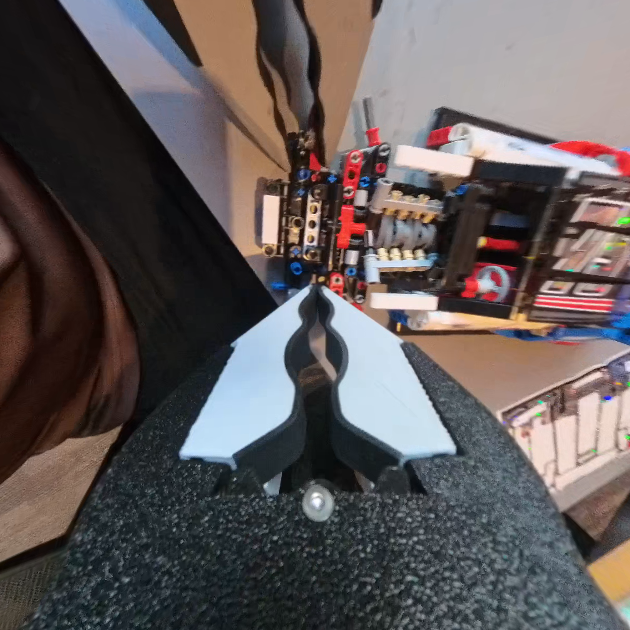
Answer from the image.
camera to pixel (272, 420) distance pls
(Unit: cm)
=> Roughly 7.1 cm from the viewpoint.
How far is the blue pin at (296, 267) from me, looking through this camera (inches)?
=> It's about 6.5 in away.
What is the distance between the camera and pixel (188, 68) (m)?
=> Maybe 0.148 m.
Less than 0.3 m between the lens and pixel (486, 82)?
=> Yes
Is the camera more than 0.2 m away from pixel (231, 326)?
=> Yes
